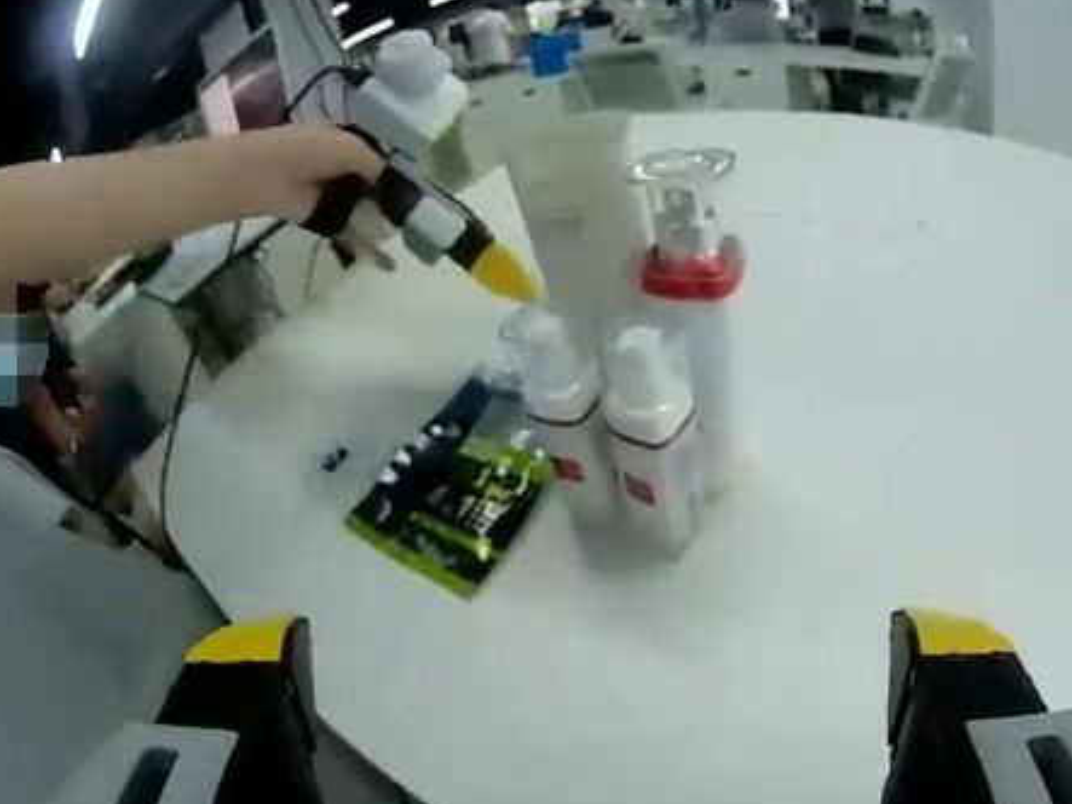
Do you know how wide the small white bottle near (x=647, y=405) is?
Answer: Probably around 3.3 cm.
